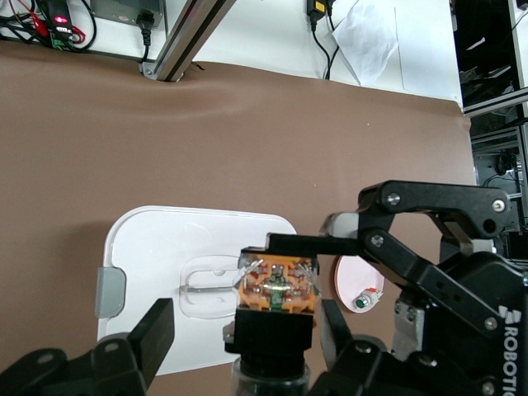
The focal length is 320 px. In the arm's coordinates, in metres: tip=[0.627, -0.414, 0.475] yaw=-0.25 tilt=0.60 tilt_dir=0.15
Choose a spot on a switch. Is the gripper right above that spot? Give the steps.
Switch: at (276, 285)
Where the gripper would land: (246, 322)
Offset right in the picture ≈ 0.003 m
Offset up in the picture ≈ 0.020 m
Picture right, in the arm's axes = (cos(yaw), sin(yaw)) = (cos(-0.25), sin(-0.25)) = (0.969, -0.247)
Picture up, in the arm's axes = (-sin(yaw), cos(yaw)) = (0.247, 0.969)
Move = offset right × picture right + offset up × picture up = 0.003 × (0.969, -0.247) + 0.020 × (0.247, 0.969) = (0.008, 0.019) m
Target = tip + move = (0.627, -0.414) + (0.008, 0.019) = (0.635, -0.395) m
Length of the move = √(0.008² + 0.019²) = 0.021 m
Lined up (within 0.02 m)? 0.021 ≥ 0.02, so no
